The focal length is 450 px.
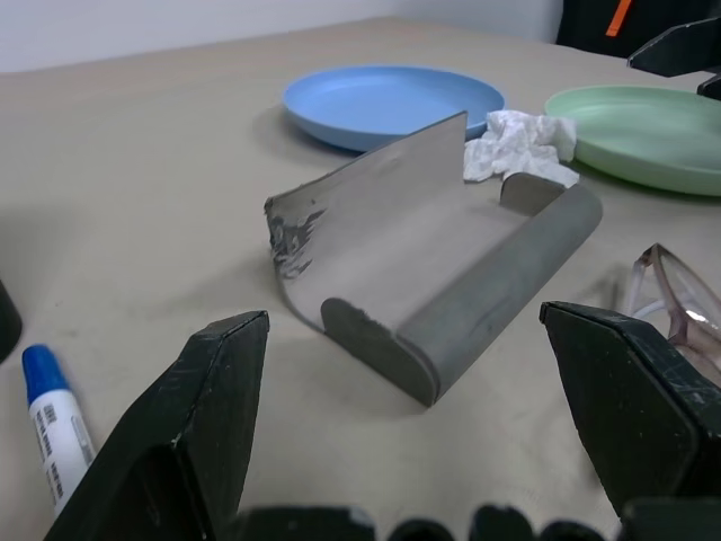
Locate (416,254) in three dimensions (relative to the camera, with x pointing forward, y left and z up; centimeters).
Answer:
(23.1, -2.9, 0.9)

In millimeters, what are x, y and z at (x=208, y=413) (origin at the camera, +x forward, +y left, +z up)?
(66, 22, -21)

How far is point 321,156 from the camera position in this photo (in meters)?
0.332

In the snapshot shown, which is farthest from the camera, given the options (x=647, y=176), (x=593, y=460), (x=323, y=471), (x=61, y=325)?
(x=647, y=176)

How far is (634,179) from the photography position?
29.6 centimetres

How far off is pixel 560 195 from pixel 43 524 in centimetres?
25.0

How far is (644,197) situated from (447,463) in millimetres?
237

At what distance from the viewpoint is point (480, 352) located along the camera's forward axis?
0.567 feet

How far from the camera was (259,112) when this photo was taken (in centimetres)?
40.9

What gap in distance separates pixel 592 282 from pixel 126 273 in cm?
23.5

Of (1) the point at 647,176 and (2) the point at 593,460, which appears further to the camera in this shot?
(1) the point at 647,176

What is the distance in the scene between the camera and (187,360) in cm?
7.2

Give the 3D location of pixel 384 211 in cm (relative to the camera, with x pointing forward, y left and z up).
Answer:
(23.8, -1.3, 3.3)

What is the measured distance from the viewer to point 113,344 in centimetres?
18.8

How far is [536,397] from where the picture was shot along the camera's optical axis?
166mm

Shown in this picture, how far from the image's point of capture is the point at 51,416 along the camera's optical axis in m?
0.150

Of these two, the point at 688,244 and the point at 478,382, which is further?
the point at 688,244

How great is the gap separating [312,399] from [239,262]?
0.095 metres

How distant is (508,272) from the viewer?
0.183m

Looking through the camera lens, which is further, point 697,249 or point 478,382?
point 697,249

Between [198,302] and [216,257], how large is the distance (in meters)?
0.035

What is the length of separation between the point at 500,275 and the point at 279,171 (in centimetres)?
18.6

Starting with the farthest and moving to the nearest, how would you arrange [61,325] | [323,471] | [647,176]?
[647,176]
[61,325]
[323,471]
